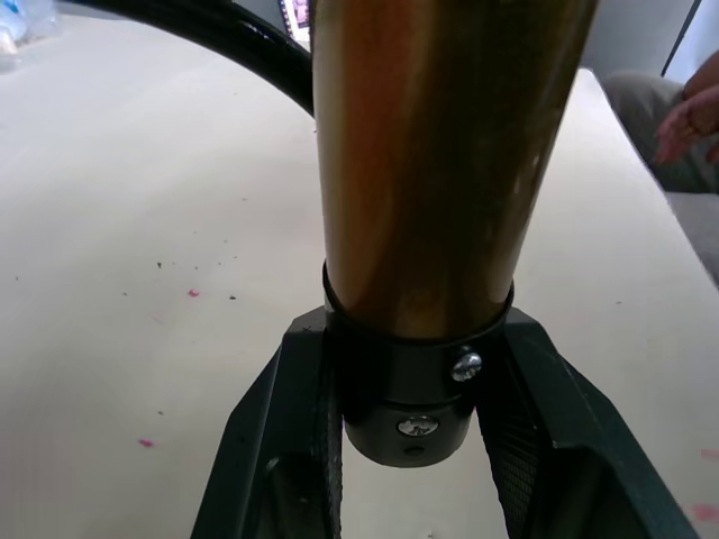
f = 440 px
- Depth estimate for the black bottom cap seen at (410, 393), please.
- 2.8 inches.
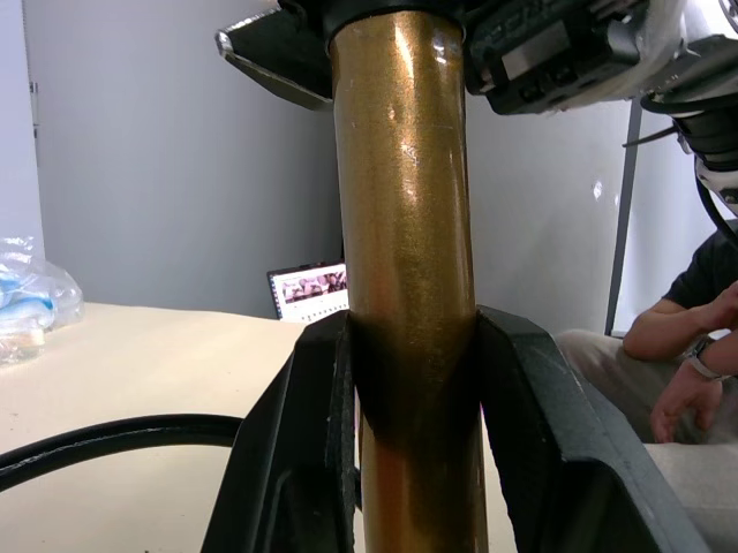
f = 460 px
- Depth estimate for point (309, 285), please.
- 35.9 inches.
